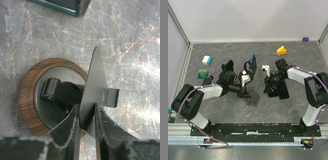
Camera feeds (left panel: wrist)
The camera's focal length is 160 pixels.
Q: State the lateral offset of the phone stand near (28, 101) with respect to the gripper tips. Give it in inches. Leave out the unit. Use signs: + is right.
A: -2.2
